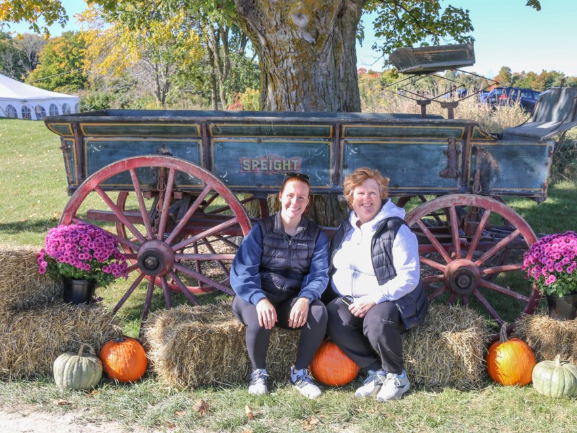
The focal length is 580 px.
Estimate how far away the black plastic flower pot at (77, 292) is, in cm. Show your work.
Edges: (63, 288), (95, 288)
True size: about 20.1 cm
Size in pixels = 95 - 63 = 32 px
Distance = focal length * true size / size in pixels = 580 * 20.1 / 32 = 364.3 cm
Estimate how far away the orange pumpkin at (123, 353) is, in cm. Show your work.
Edges: (120, 331), (121, 382)
True size: about 29.3 cm
Size in pixels = sqrt((121 - 120)^2 + (382 - 331)^2) = 51 px
Distance = focal length * true size / size in pixels = 580 * 29.3 / 51 = 333.2 cm
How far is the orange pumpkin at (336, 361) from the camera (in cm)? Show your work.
Edges: (318, 348), (352, 381)
True size: about 27.1 cm
Size in pixels = sqrt((352 - 318)^2 + (381 - 348)^2) = 47 px
Distance = focal length * true size / size in pixels = 580 * 27.1 / 47 = 334.4 cm
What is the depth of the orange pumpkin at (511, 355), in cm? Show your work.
Edges: (504, 324), (504, 385)
True size: about 35.5 cm
Size in pixels = 385 - 324 = 61 px
Distance = focal length * true size / size in pixels = 580 * 35.5 / 61 = 337.5 cm
